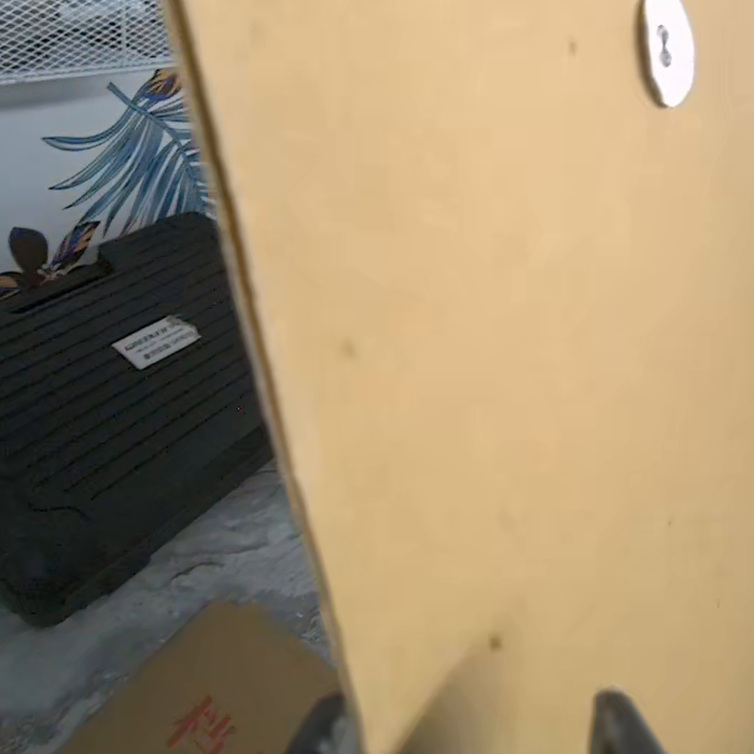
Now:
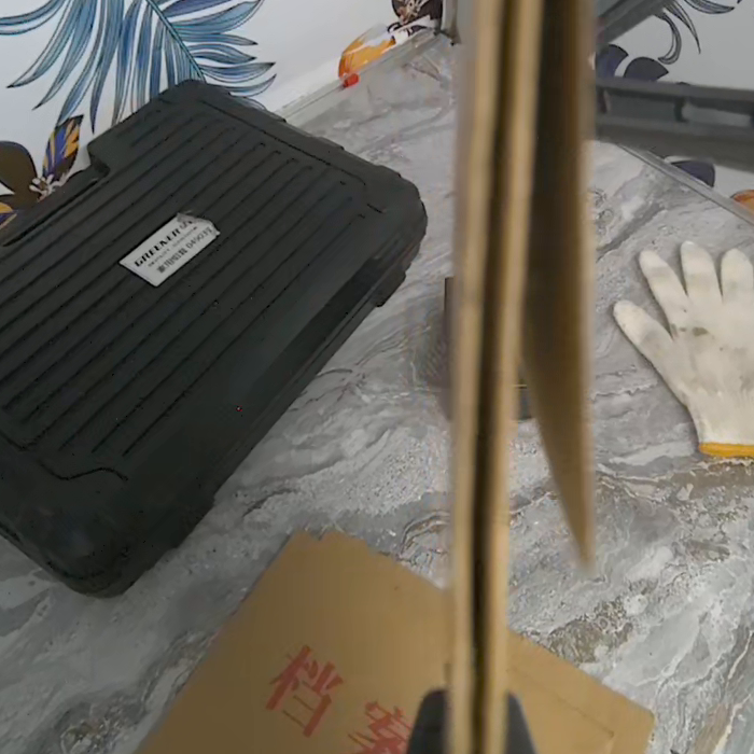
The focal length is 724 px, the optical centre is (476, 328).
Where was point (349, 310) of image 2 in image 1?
hidden
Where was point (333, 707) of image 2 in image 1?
[223, 753]
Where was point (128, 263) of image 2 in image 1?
[119, 347]
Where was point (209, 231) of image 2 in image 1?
[192, 334]
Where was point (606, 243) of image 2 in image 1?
hidden
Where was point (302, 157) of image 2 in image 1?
hidden
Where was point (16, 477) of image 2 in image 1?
out of view
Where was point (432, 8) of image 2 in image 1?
hidden
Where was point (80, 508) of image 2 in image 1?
[45, 537]
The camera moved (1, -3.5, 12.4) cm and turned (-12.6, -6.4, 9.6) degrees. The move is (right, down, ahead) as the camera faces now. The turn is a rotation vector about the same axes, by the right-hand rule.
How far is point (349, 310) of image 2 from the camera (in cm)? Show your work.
In image 1: hidden, so can't triangulate
Depth: about 55.3 cm
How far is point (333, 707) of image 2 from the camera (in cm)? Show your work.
In image 1: (223, 753)
Lens distortion: small, but non-square pixels can throw off triangulation
Depth: about 43.2 cm
